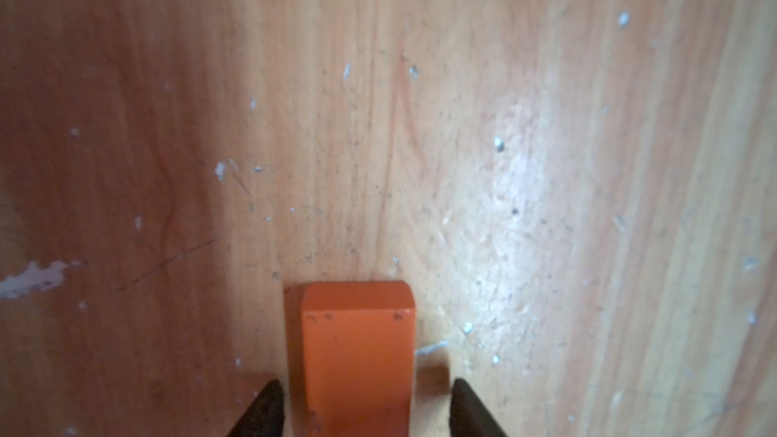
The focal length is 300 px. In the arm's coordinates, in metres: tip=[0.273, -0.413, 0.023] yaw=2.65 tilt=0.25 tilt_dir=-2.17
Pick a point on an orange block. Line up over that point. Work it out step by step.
Orange block: at (357, 337)
Going straight down, the gripper lands at: (367, 394)
Error right in the image: about -0.003 m
Error up in the image: about 0.027 m
Image right, in the arm's axes = (cos(yaw), sin(yaw)) = (cos(2.65), sin(2.65)) = (-0.882, 0.472)
Image up, in the arm's axes = (-sin(yaw), cos(yaw)) = (-0.472, -0.882)
Move = error right * image right + error up * image up = -0.003 * (-0.882, 0.472) + 0.027 * (-0.472, -0.882) = (-0.010, -0.025) m
Target = tip + move = (0.273, -0.413) + (-0.010, -0.025) = (0.263, -0.438) m
Distance to move = sqrt((-0.010)^2 + (-0.025)^2) = 0.027 m
Already lined up (within 0.02 m)? 0.027 >= 0.02, so no
